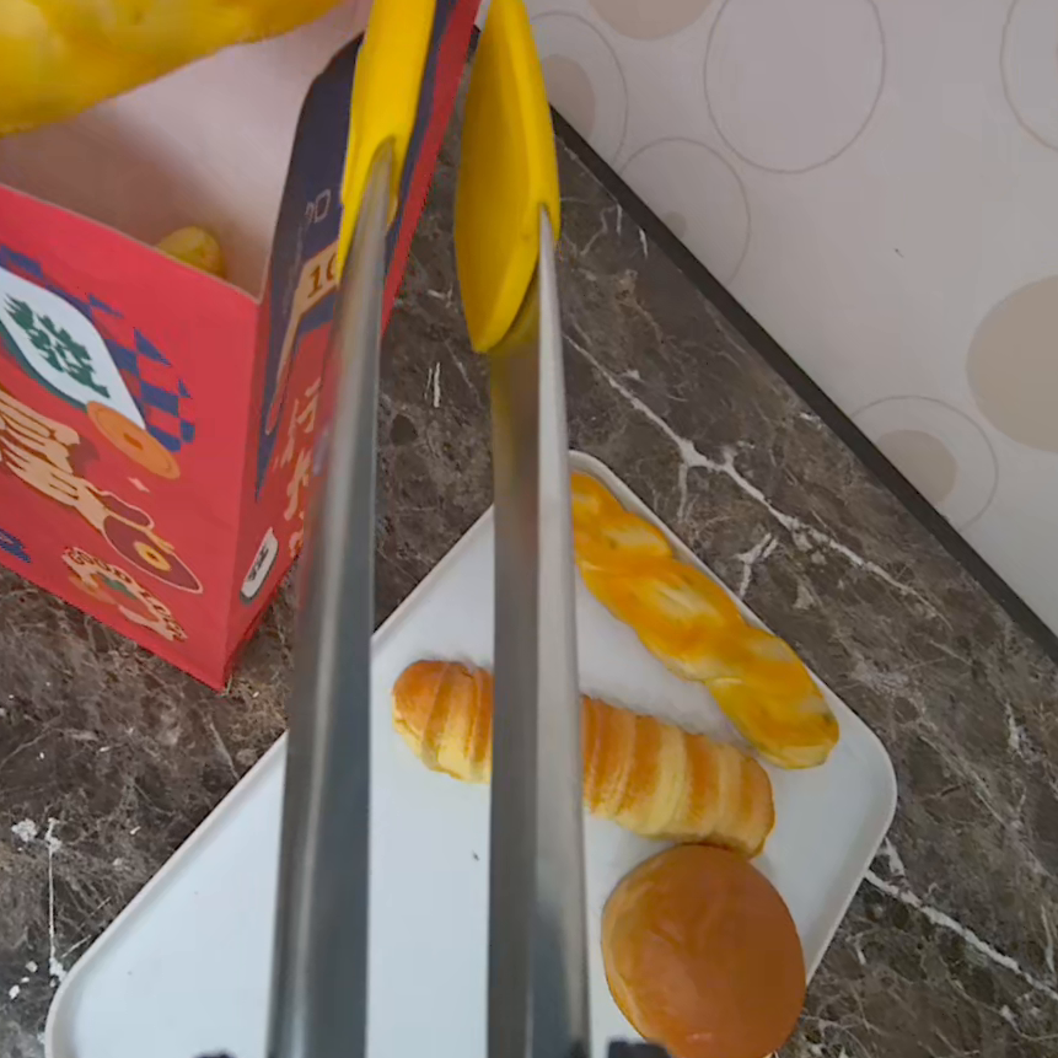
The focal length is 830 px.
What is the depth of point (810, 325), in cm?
54.8
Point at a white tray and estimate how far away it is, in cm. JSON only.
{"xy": [165, 995], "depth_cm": 34.9}
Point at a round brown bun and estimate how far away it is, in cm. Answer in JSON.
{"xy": [705, 970], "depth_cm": 37.0}
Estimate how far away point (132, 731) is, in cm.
37.6
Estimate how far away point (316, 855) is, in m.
0.082
